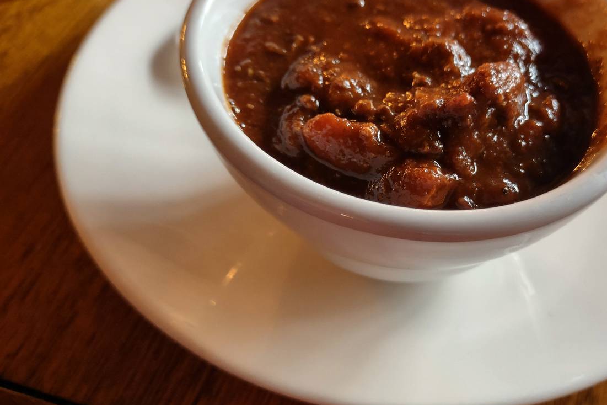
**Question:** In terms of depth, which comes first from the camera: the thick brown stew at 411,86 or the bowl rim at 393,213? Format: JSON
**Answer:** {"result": "bowl rim"}

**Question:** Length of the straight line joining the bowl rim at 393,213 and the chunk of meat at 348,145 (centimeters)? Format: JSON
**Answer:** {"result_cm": 2.9}

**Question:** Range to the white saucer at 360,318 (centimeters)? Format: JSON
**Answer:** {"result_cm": 21.1}

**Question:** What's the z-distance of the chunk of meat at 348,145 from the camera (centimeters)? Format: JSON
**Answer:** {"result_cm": 20.5}

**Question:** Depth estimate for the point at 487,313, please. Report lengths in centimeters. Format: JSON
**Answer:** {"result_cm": 21.6}

